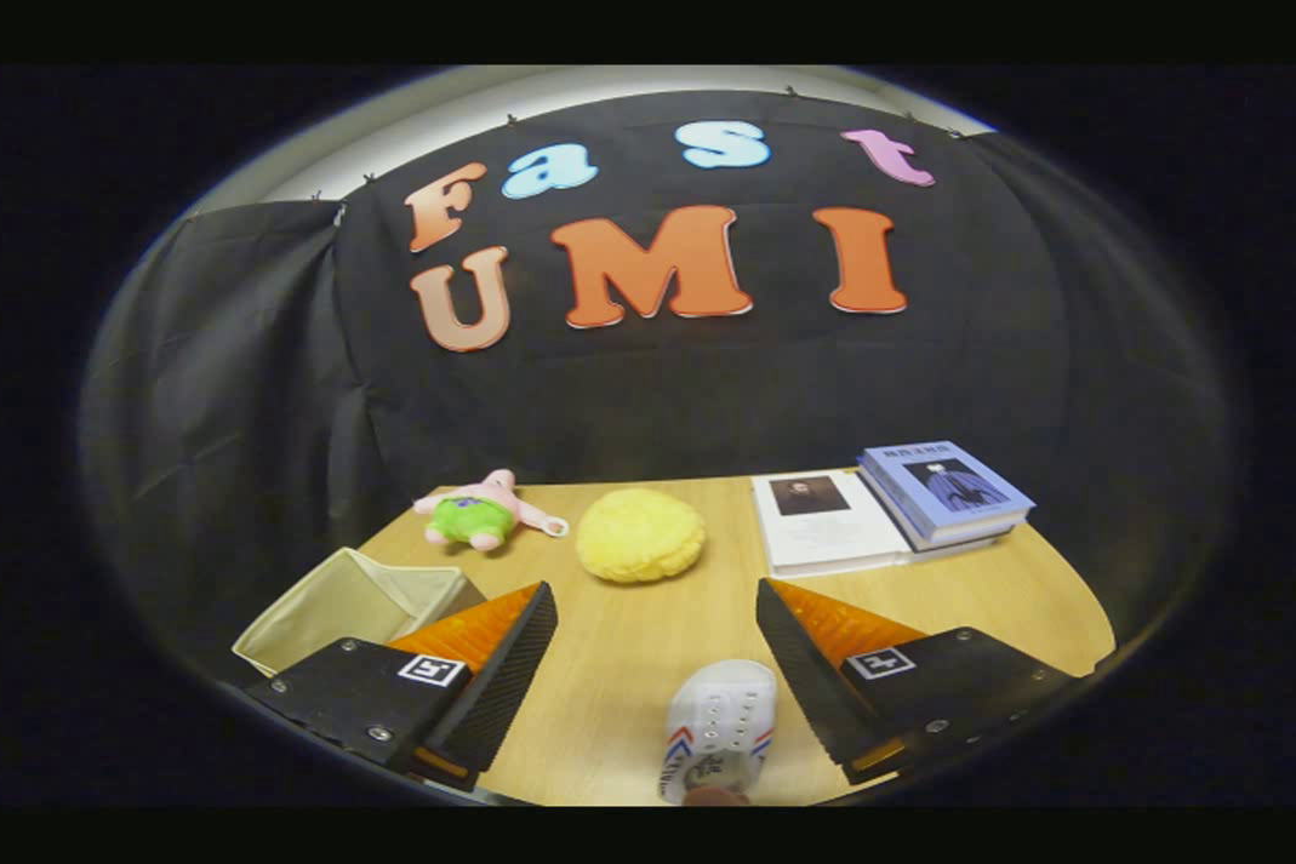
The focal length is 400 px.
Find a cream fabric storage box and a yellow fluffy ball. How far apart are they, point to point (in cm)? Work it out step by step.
Cream fabric storage box: at (365, 601), depth ≈ 32.5 cm
Yellow fluffy ball: at (639, 528), depth ≈ 43.5 cm
Offset across the image ≈ 31.7 cm
Depth offset = 43.5 − 32.5 = 11.0 cm
Distance = √(offset across the image² + depth offset²) = √(31.7² + 11.0²) = 33.6 cm
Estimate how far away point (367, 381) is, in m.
0.87
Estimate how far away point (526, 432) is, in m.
0.86
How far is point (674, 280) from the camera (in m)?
0.66
